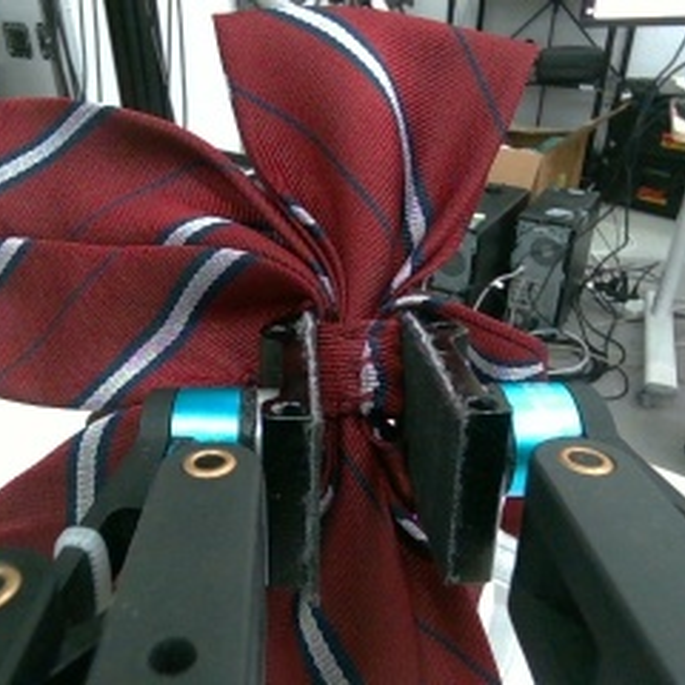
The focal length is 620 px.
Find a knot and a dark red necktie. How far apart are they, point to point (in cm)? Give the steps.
Knot: pixel (358, 343), depth ≈ 11.0 cm
Dark red necktie: pixel (135, 252), depth ≈ 11.2 cm
Offset across the image ≈ 4.3 cm
Depth offset = 11.2 - 11.0 = 0.2 cm
Total distance = √(offset across the image² + depth offset²) = √(4.3² + 0.2²) = 4.3 cm
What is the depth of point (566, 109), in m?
2.79
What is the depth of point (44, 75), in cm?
198.5
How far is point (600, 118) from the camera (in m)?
2.25
